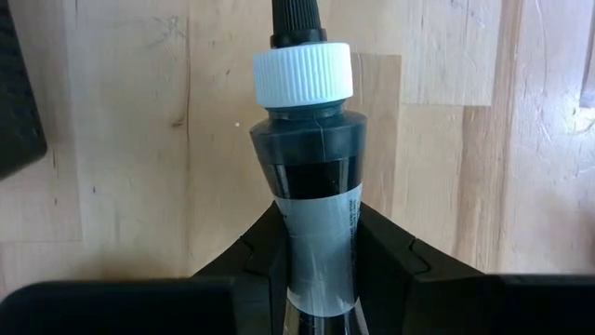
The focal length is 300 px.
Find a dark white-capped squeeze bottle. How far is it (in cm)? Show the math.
Location: (309, 140)
Edge pixels: (262, 165), (362, 168)
Size in the image = √((362 - 262)² + (168 - 165)²) = 100 px
True size ≈ 2.8 cm
Depth = focal length · true size / size in the image = 300 · 2.8 / 100 = 8.4 cm
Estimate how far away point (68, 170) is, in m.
0.13
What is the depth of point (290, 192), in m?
0.08
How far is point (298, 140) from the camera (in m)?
0.08
